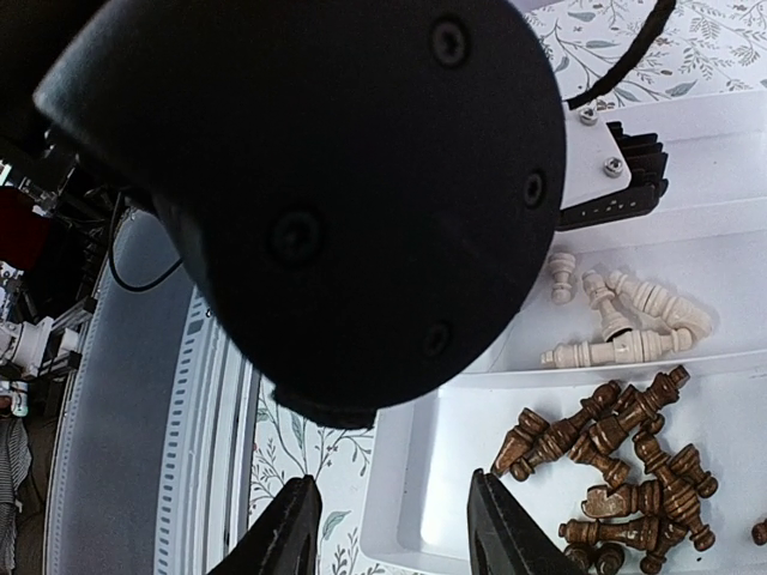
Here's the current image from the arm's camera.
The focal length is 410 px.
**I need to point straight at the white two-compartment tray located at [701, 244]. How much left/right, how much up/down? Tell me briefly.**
Move the gripper 18.0 cm right and 2.9 cm up.

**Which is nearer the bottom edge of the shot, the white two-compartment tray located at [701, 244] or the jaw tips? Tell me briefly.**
The jaw tips are closer to the bottom edge than the white two-compartment tray located at [701, 244].

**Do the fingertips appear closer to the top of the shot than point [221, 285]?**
No.

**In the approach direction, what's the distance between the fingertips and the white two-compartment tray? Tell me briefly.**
Around 11.4 cm to go.

